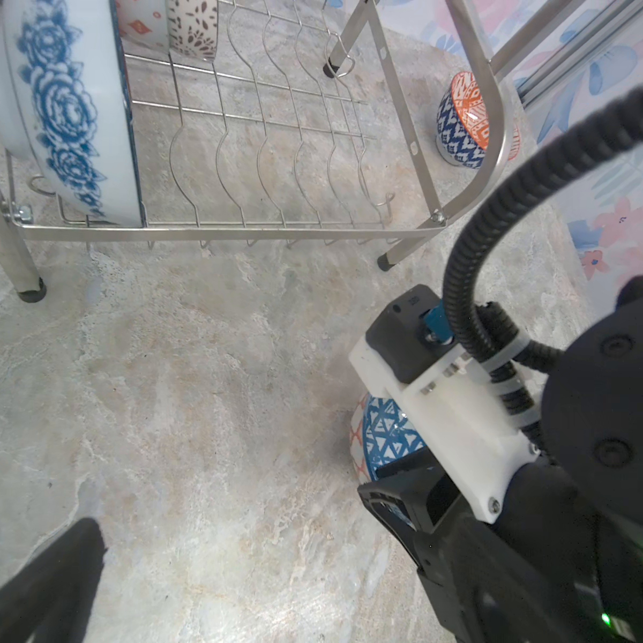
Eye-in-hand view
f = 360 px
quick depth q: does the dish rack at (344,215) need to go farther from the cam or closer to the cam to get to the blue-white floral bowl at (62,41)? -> Closer
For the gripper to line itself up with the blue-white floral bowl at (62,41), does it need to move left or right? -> Left
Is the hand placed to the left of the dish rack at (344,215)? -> Yep
